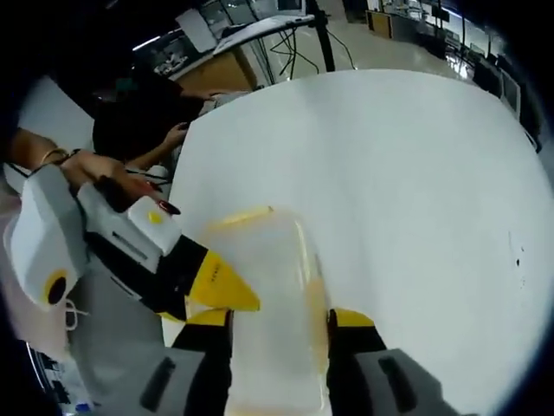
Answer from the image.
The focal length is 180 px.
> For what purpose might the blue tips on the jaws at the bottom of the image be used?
The tips are yellow, not blue.
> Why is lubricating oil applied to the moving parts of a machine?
Lubricating oil reduces friction and wear between the moving parts.
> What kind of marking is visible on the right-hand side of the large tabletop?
Small dark specks
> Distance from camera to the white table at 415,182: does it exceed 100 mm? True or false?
True.
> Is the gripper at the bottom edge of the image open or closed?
Open
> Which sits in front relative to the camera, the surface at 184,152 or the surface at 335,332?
The surface at 335,332.
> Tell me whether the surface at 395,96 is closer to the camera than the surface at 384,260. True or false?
False.
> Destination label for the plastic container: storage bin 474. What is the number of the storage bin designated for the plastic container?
474
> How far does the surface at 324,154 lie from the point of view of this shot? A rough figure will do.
Approx. 235 mm.
